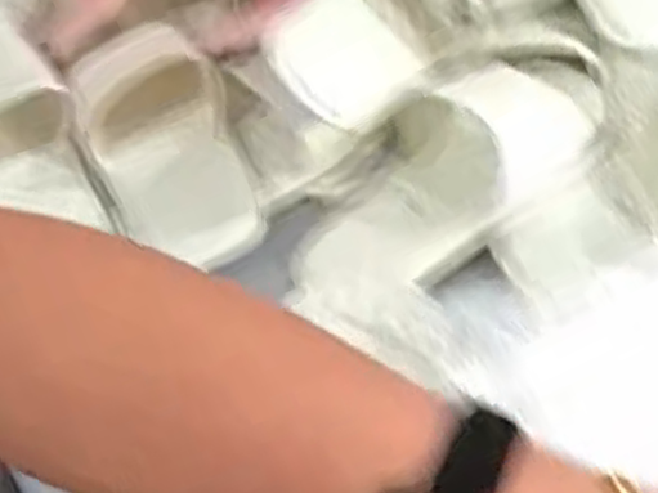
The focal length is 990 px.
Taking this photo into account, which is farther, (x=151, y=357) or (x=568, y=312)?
(x=568, y=312)

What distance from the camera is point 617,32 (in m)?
0.643

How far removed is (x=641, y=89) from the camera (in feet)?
2.080

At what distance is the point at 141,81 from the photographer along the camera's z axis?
24.82 inches

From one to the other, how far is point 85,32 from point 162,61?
117 millimetres

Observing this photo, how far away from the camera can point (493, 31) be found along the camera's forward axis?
27.62 inches

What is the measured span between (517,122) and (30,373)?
417 mm

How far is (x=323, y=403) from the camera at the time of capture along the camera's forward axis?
290 mm

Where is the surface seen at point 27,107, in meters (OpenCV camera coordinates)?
(-0.197, -0.091, 0.635)

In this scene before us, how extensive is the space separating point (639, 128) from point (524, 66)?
0.271 feet

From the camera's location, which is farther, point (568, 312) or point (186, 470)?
point (568, 312)

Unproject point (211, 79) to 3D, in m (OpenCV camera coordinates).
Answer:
(-0.078, -0.111, 0.646)

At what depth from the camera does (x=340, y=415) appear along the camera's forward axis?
289 millimetres

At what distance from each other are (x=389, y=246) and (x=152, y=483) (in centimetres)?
32.7

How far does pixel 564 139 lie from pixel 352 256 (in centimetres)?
15.3

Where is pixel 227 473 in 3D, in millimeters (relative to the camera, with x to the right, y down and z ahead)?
(-30, 66, 290)

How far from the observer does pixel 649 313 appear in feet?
1.832

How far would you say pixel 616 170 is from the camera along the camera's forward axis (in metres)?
0.614

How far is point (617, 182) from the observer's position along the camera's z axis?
2.001ft

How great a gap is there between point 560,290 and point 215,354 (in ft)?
1.064
